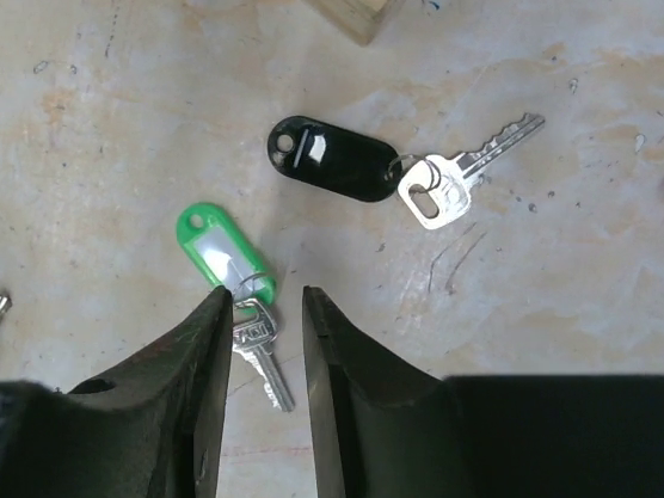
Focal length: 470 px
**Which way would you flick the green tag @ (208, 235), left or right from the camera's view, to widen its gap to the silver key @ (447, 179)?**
left

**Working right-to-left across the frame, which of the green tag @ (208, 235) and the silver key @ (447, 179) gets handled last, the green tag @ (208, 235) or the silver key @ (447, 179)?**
the green tag

